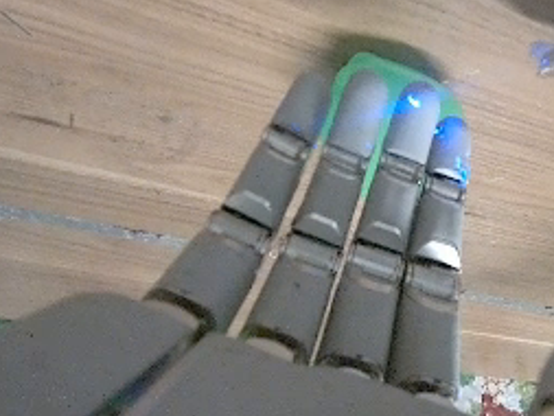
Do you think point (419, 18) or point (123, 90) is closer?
point (419, 18)

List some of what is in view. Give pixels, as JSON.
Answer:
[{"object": "green stress ball", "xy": [364, 64]}]

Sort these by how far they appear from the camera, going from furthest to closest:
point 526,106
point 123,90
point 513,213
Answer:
point 513,213
point 123,90
point 526,106

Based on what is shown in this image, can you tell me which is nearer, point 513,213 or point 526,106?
point 526,106

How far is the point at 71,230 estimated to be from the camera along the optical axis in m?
0.457

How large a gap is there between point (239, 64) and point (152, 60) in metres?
0.045

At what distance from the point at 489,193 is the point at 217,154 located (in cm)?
18.8

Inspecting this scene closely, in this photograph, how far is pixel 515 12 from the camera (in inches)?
8.60

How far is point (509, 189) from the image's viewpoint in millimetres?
324

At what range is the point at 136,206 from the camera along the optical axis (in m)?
0.415

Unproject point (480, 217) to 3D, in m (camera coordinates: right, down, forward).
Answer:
(0.159, 0.006, 0.358)

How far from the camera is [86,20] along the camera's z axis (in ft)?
0.913

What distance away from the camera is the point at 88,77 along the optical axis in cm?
31.0

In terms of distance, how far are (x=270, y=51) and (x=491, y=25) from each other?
0.113m

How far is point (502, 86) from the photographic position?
0.254 metres

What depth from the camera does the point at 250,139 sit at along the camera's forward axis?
0.329 meters

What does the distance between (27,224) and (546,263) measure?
43.3 cm

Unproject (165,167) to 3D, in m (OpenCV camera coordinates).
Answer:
(-0.068, -0.024, 0.367)
